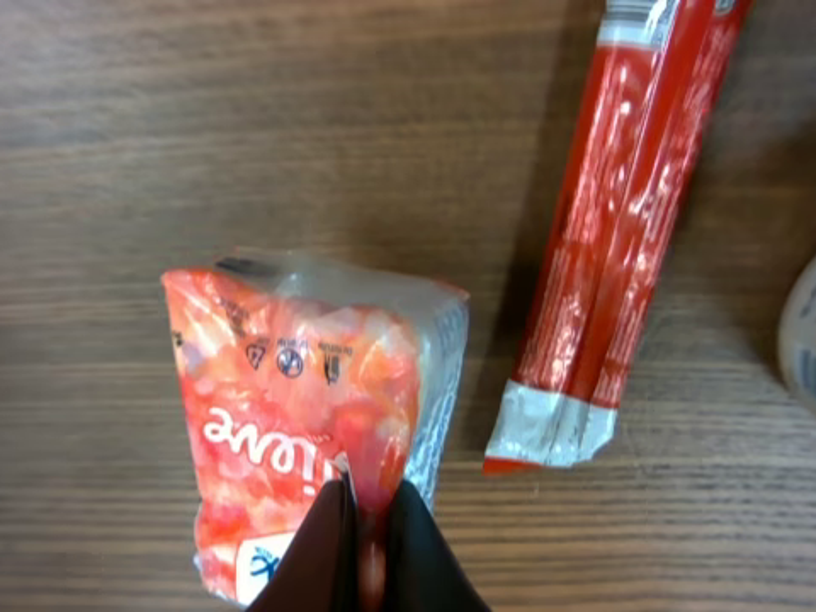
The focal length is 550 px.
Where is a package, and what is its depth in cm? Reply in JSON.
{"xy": [665, 36], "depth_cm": 11.5}
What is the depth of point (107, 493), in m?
0.187
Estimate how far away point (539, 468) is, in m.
0.166
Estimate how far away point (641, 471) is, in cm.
16.3
